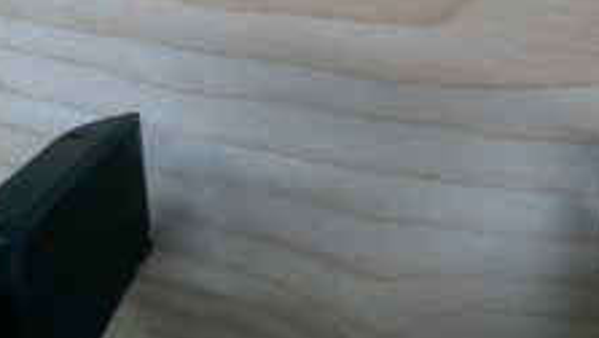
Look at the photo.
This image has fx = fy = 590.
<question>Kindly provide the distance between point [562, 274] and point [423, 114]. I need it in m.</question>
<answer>About 0.04 m</answer>
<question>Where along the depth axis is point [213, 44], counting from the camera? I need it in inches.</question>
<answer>About 5 in</answer>
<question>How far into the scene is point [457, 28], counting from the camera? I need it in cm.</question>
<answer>About 12 cm</answer>
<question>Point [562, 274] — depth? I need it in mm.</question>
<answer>About 98 mm</answer>
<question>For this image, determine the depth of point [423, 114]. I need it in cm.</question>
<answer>About 11 cm</answer>
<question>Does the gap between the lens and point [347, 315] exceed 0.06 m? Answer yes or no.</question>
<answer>Yes</answer>
